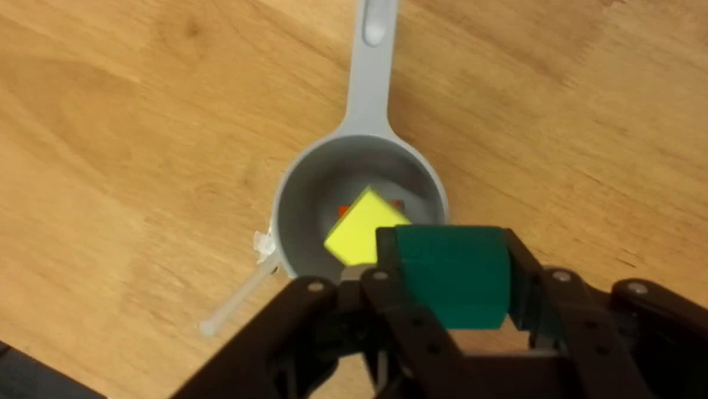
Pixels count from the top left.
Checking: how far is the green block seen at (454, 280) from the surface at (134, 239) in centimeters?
Around 23.6 cm

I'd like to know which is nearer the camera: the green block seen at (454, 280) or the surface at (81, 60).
The green block seen at (454, 280)

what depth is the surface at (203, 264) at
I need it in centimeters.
Around 28.9 cm

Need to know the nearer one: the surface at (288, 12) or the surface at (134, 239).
The surface at (288, 12)

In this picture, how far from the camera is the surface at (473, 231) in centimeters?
Around 14.8 cm

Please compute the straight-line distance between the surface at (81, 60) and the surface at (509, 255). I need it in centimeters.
Around 27.9 cm

